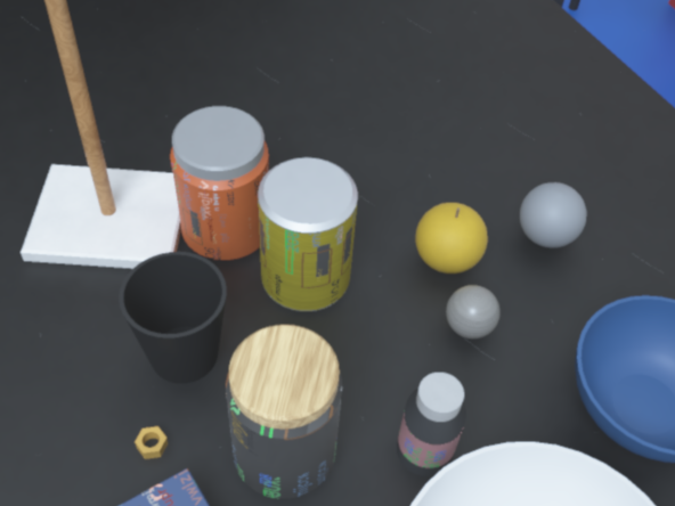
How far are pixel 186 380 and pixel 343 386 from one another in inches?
4.72

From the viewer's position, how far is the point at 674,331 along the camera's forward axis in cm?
67.7

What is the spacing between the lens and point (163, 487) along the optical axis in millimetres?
574

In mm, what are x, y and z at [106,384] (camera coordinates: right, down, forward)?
(-175, 100, 659)

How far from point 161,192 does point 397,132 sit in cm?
23.6

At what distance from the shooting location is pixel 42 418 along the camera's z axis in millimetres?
640

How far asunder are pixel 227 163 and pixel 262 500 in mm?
247

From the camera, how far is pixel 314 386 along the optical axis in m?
0.529

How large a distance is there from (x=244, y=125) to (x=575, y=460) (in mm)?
347

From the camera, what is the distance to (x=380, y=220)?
30.38 inches

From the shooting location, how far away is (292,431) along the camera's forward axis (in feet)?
1.734

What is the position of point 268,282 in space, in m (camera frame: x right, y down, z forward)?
(-0.055, 0.023, 0.697)

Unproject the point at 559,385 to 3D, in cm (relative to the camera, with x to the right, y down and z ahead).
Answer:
(17.5, 10.5, 67.6)

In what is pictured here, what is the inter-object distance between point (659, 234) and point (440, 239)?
22.2cm

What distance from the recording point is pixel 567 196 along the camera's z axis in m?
0.724

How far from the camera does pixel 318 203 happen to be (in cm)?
63.5

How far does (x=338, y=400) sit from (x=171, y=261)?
17.7 centimetres

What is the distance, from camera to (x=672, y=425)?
654 mm
